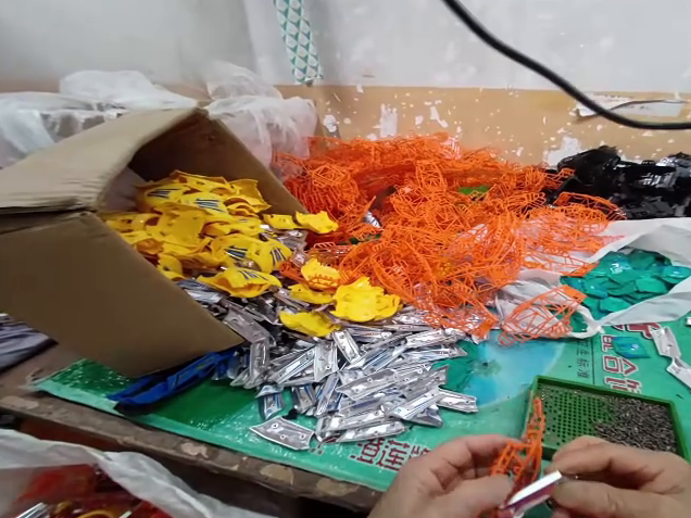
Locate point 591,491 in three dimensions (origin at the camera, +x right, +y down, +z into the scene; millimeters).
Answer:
(139, 182, 161)

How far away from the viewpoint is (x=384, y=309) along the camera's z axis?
0.444m

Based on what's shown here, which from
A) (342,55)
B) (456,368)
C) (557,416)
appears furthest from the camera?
(342,55)

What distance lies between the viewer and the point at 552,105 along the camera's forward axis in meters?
0.693

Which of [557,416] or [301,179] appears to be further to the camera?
[301,179]

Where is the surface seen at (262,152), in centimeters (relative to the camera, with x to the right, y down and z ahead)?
(-12.9, -24.4, 68.0)

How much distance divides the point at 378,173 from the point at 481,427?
633 millimetres

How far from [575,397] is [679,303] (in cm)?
25.6

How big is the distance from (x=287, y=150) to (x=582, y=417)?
751mm

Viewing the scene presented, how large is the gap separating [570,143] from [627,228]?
0.394 m

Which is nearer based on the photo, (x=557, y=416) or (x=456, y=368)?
(x=557, y=416)

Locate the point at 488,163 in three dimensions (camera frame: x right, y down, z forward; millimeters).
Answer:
(318, -289, 733)

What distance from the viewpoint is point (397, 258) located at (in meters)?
0.518

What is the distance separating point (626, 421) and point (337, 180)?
62.8 centimetres

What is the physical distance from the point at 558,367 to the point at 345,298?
0.944ft

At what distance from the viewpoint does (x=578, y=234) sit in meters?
0.493

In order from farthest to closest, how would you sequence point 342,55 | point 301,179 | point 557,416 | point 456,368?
point 342,55 > point 301,179 > point 456,368 > point 557,416

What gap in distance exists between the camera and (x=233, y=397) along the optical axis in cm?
42.1

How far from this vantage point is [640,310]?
14.63 inches

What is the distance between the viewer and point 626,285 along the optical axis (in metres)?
0.422

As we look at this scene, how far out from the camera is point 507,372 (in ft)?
1.191

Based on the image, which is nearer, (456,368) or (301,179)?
(456,368)

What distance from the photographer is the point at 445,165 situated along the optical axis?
2.384 feet
